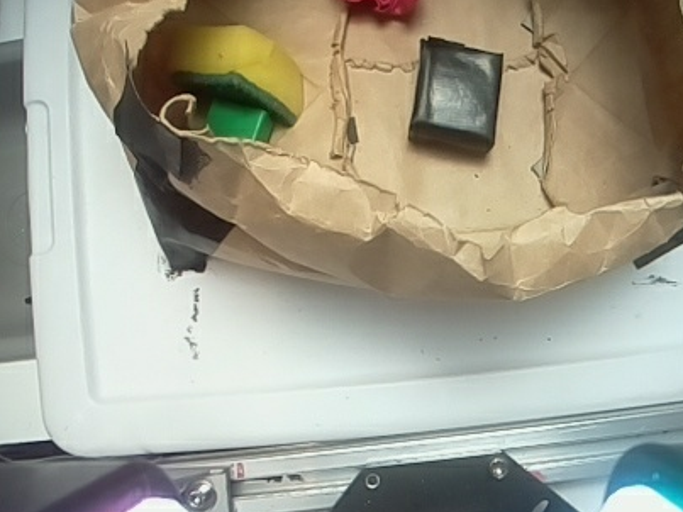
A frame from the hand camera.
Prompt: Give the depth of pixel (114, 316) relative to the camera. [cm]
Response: 28.8cm

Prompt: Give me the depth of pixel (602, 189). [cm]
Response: 27.6cm

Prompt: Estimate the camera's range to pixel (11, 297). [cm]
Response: 30.5cm

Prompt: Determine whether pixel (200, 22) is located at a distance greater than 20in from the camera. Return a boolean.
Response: false

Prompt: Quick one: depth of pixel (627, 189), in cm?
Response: 27.5cm

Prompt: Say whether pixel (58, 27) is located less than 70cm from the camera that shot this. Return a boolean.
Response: true

